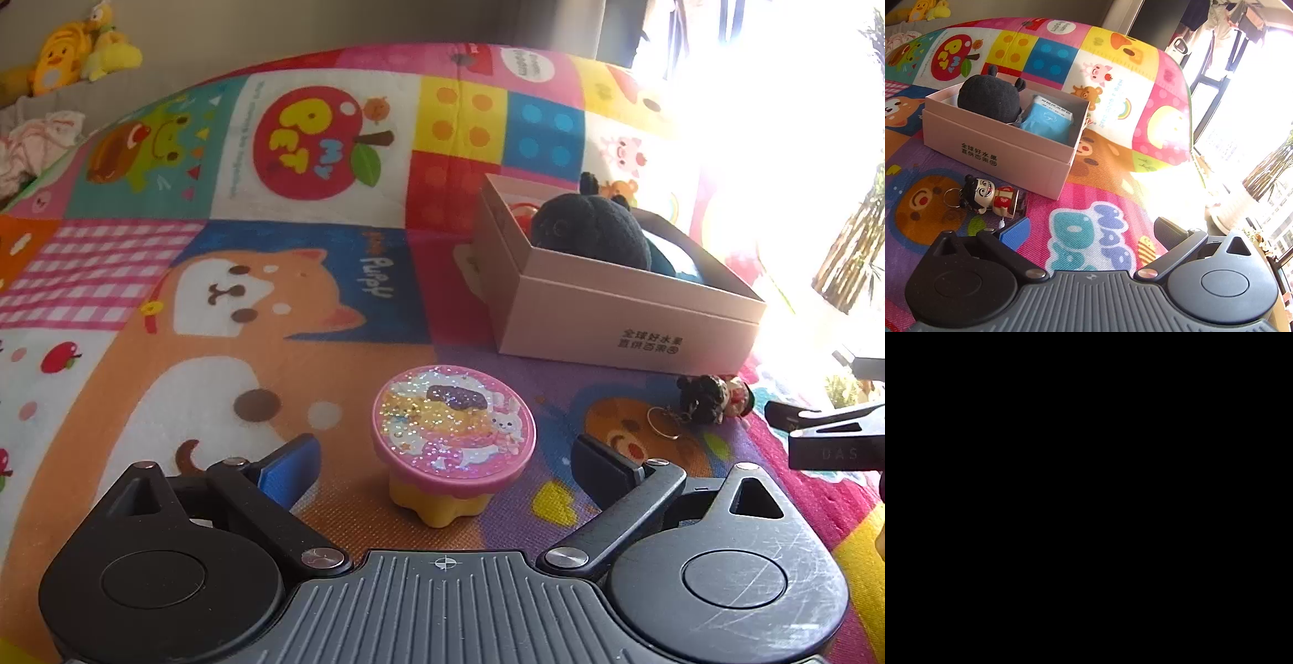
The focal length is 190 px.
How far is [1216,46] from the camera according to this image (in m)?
1.505

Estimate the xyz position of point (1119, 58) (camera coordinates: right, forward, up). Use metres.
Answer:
(0.068, 0.394, 0.273)

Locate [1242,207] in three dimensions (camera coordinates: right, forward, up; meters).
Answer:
(1.179, 1.120, -0.275)

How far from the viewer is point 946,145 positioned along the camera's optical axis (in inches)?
6.89

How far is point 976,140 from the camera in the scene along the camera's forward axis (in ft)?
0.556

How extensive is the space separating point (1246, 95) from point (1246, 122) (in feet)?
1.277

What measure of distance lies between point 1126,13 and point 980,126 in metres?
0.659

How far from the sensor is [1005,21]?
336 mm

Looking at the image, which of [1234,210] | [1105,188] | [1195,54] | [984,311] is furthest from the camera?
[1195,54]

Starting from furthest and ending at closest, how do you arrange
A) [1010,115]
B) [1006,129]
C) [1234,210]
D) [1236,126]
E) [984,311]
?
[1236,126] → [1234,210] → [1010,115] → [1006,129] → [984,311]

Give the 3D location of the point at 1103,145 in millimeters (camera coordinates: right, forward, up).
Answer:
(24, 376, 52)

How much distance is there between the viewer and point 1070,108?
1.116ft

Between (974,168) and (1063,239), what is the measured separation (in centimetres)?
13.0

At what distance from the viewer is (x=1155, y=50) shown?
433 millimetres

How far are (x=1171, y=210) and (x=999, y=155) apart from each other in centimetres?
32.7

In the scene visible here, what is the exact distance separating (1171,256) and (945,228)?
6.76 inches

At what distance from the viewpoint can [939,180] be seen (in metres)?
0.157

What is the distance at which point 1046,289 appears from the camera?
4.9 cm

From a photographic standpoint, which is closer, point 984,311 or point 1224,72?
point 984,311

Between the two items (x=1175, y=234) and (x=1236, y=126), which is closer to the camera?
(x=1175, y=234)

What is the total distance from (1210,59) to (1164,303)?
260.6 cm

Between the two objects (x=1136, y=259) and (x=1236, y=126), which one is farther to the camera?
(x=1236, y=126)

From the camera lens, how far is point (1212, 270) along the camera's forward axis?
0.171 feet
